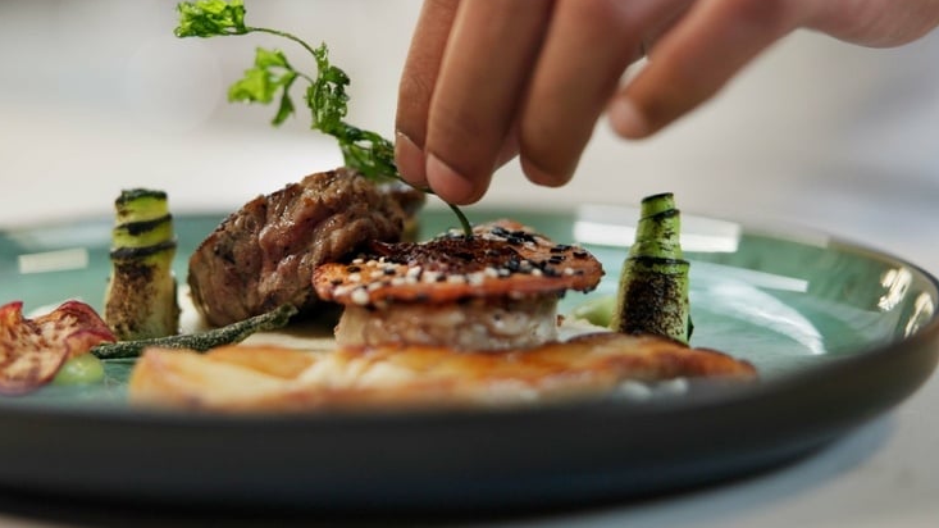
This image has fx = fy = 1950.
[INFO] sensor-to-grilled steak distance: 20.8 in.
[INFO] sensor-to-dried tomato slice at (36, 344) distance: 19.1 in.
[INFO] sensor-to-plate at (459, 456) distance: 14.1 in.
